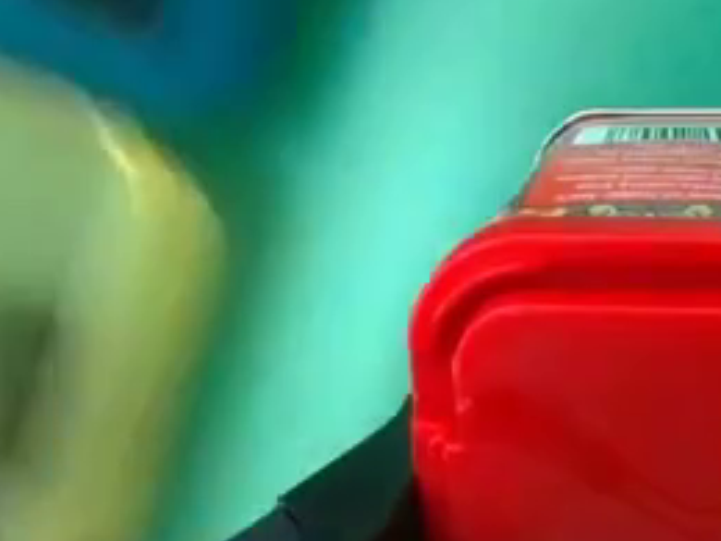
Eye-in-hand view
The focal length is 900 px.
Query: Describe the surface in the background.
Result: A smooth, blurry green surface
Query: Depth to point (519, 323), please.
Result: Around 7.0 cm
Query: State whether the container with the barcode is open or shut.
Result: Shut
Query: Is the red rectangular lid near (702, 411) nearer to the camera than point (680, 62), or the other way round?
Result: The red rectangular lid near (702, 411)
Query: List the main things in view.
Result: Red-lidded container, blurry yellow-green object, blurry blue object, black gripper part
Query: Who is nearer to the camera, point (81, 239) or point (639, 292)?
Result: Point (639, 292)
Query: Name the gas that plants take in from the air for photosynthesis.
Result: Carbon dioxide
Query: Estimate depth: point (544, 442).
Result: Around 7.2 cm
